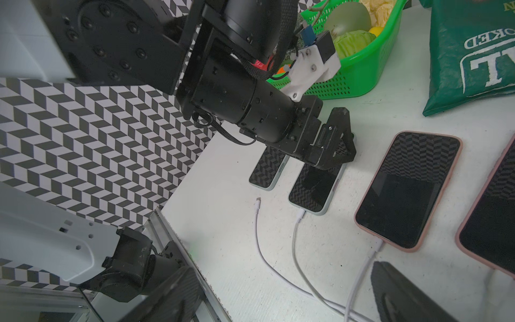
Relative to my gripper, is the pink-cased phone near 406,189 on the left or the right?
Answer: right
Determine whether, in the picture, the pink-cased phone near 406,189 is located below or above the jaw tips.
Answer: above
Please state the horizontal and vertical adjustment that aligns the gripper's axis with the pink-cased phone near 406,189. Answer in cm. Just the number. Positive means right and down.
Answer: (17.2, 3.5)
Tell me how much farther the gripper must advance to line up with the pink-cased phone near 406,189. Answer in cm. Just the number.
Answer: 12.5
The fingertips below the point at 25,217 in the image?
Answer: yes
